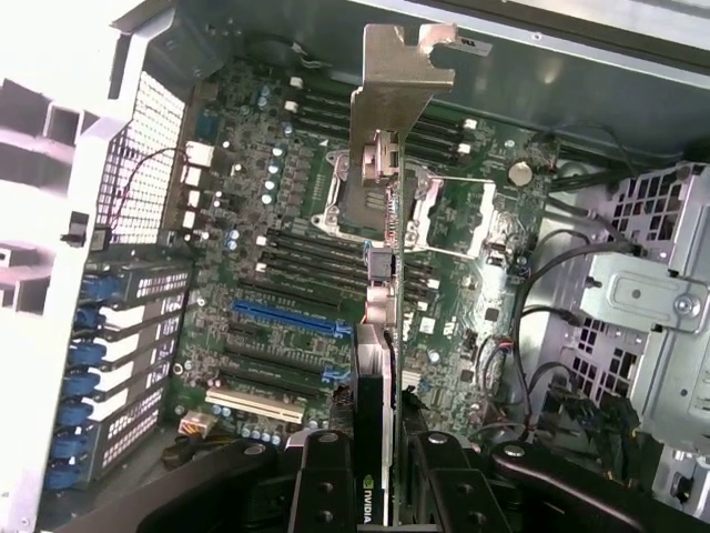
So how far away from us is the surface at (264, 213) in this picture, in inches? Approximately 15in.
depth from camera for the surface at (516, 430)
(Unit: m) It's 0.37m away.
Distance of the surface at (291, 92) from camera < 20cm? no
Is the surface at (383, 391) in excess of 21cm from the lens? no
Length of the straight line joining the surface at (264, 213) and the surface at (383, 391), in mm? 277mm or so.
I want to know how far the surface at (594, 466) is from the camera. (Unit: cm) I'd say 31cm.
